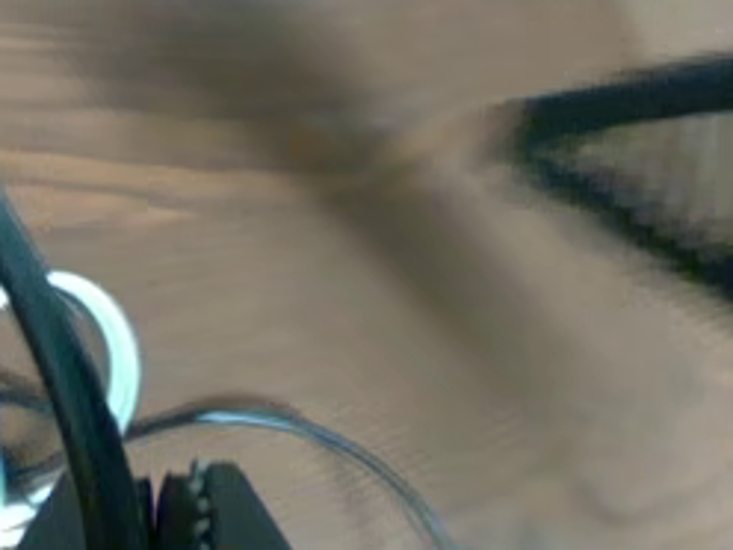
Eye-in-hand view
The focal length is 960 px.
Q: i need the depth for the point at <258, 536>
Measure in m. Answer in JSON.
A: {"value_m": 0.079}
Q: Using depth, how far is the point at <81, 63> from the point at <258, 536> (m)? Answer in JSON.
A: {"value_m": 0.341}
Q: the depth at the point at <137, 232> (m)? Answer in JSON.
A: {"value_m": 0.382}
Q: How much is the distance from the point at <311, 545> to the point at <536, 267> (m)? Answer in JSON.
A: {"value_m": 0.292}
Q: 0.8 m: is the point at <81, 63> farther than that from the camera? Answer in JSON.
A: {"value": false}
Q: Say how far the point at <719, 158> is from the point at <424, 518>. Measure in m. Answer in JSON.
A: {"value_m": 0.302}
Q: Depth of the point at <536, 267> from the viewer (m)? Answer in JSON.
A: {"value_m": 0.645}
